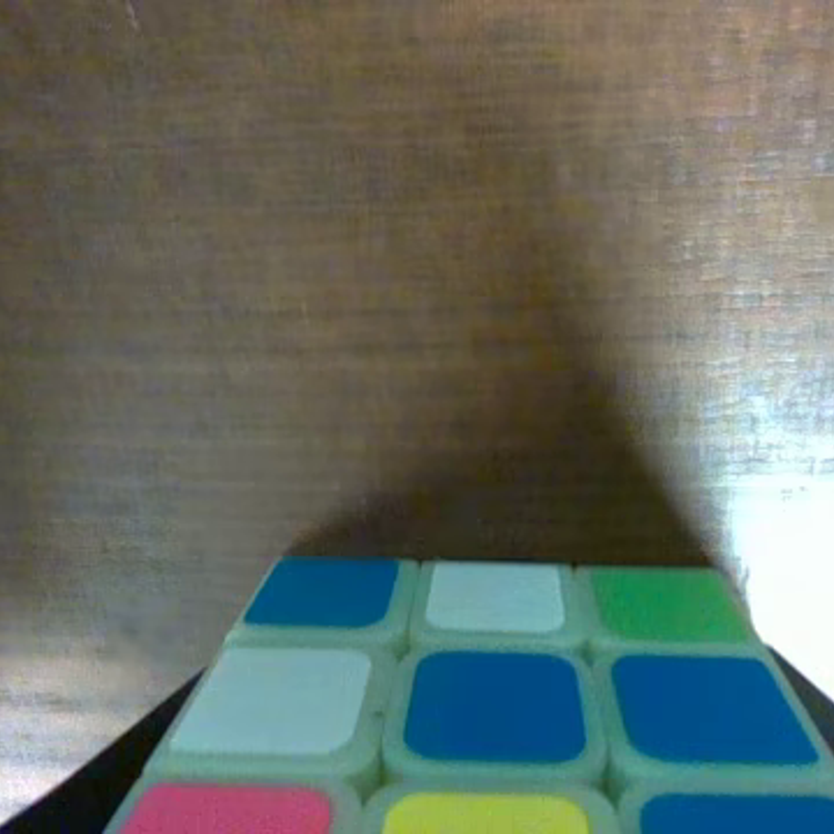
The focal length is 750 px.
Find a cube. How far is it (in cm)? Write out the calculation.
Pixel: (494, 719)
Edges: (388, 718), (598, 718)
Apparent size = 598 - 388 = 210 px
Real size: about 1.9 cm
Distance from the camera = focal length * real size / apparent size = 750 * 1.9 / 210 = 6.8 cm
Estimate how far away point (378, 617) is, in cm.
8.2
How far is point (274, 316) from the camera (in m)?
0.088
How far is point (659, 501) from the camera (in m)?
0.094
